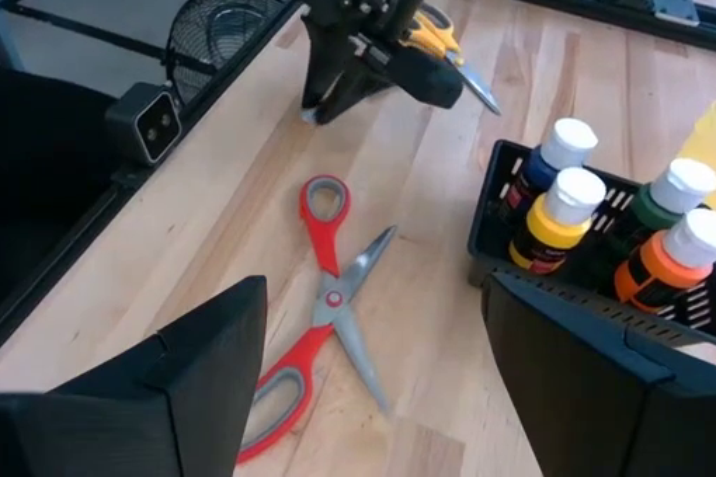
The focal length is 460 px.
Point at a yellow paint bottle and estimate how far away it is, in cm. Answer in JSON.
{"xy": [559, 218], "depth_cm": 25.4}
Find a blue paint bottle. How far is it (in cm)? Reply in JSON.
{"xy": [562, 153], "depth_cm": 27.6}
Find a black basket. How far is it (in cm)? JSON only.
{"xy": [690, 321], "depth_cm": 28.1}
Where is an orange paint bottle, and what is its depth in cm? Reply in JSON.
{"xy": [668, 265], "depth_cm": 25.2}
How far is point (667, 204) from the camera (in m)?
0.270
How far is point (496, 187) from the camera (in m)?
0.353
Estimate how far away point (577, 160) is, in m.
0.275
